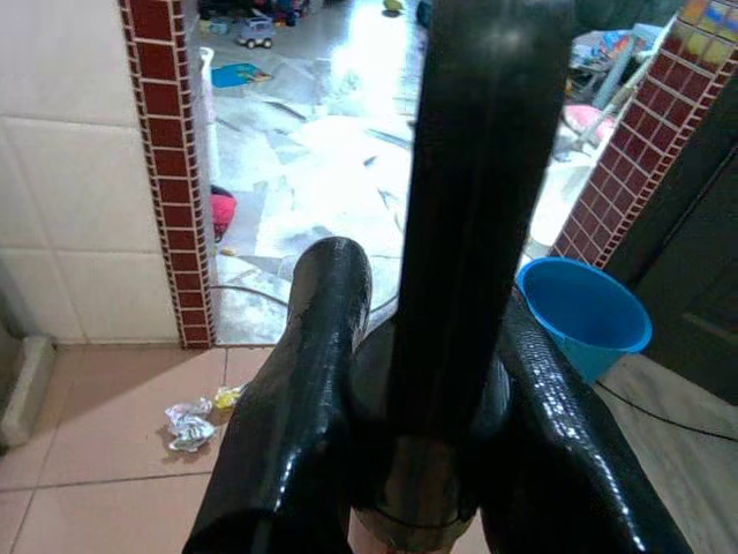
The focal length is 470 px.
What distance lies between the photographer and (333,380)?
6.3 cm

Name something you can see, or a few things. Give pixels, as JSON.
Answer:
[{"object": "round blue bucket", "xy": [582, 315]}]

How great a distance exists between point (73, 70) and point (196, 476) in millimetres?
641

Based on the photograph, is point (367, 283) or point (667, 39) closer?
point (367, 283)

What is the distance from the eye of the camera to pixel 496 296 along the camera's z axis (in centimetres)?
6.0

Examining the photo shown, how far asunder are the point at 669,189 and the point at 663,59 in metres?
0.246

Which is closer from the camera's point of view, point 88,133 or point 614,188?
point 88,133

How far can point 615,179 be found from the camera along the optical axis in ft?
3.307

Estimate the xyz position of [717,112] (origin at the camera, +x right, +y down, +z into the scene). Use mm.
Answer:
(598, -283, 815)

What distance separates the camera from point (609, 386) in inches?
42.86

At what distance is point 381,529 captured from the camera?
0.236ft

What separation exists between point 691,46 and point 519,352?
3.373 feet

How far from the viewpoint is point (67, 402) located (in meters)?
0.851

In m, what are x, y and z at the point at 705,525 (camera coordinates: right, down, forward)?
(0.617, 0.467, 0.876)

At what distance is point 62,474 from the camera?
0.766 meters

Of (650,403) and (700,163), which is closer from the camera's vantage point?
(700,163)

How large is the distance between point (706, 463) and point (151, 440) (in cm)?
109.9

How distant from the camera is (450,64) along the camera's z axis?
54 millimetres
